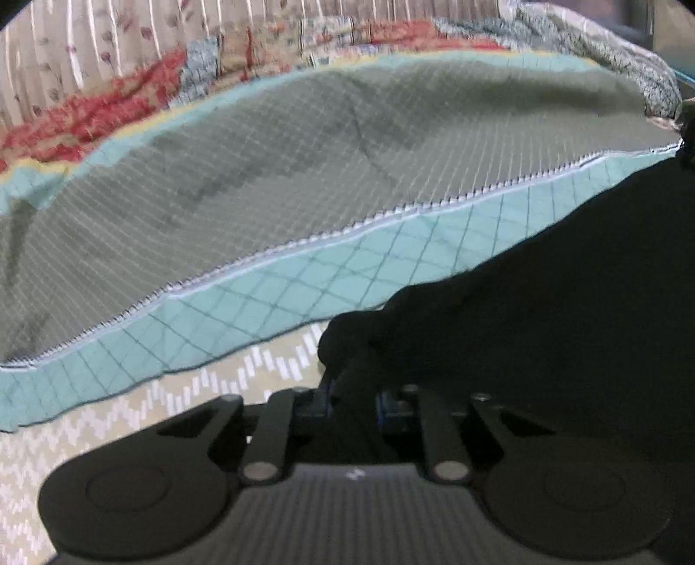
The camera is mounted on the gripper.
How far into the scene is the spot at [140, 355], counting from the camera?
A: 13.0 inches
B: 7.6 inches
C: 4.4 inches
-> B: 7.6 inches
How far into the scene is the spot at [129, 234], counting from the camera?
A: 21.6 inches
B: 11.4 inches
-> B: 11.4 inches
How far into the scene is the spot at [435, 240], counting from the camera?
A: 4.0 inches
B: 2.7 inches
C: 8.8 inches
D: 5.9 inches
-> C: 8.8 inches
